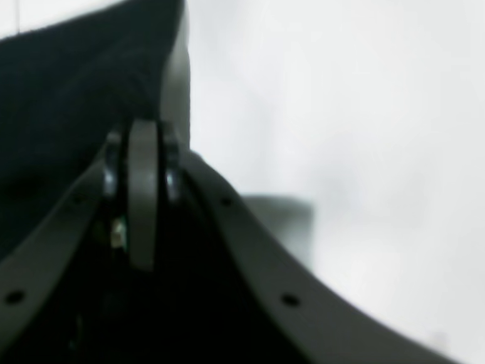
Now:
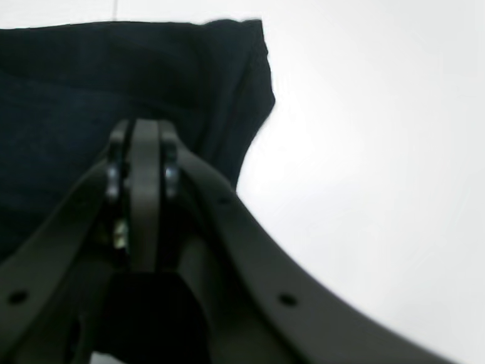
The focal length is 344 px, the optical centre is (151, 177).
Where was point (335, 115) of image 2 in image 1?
out of view
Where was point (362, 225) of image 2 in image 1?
out of view
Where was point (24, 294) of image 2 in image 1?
on the gripper
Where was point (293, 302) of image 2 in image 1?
on the gripper
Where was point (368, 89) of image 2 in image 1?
out of view
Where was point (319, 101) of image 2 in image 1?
out of view
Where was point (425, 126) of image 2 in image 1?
out of view
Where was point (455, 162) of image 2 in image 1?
out of view
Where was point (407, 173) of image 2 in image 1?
out of view
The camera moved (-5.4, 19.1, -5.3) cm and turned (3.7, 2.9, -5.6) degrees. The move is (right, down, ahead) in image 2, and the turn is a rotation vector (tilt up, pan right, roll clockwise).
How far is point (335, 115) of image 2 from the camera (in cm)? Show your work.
Match in image 1: out of view, so can't triangulate
Depth ≈ 21.3 cm
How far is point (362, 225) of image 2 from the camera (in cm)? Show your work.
Match in image 1: out of view, so can't triangulate
Depth ≈ 21.0 cm
